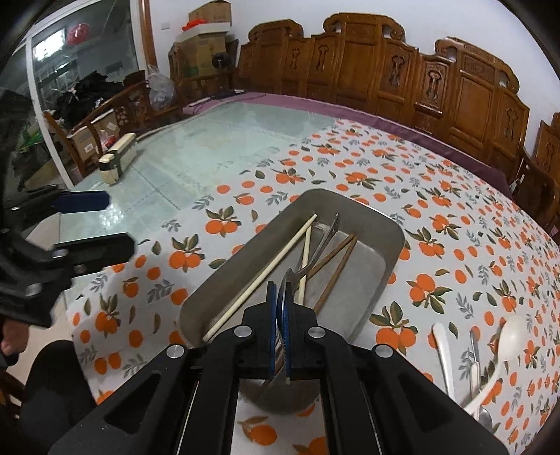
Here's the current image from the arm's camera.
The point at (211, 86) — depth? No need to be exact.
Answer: 1375 millimeters
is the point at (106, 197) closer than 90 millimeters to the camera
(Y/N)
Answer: N
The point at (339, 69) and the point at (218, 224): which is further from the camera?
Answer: The point at (339, 69)
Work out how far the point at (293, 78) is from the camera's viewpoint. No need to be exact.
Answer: 1198 millimeters
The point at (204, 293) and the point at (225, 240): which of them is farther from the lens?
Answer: The point at (225, 240)
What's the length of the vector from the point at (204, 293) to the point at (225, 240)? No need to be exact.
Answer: 107 millimeters
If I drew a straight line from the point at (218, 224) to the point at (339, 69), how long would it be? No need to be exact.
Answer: 1295 millimeters
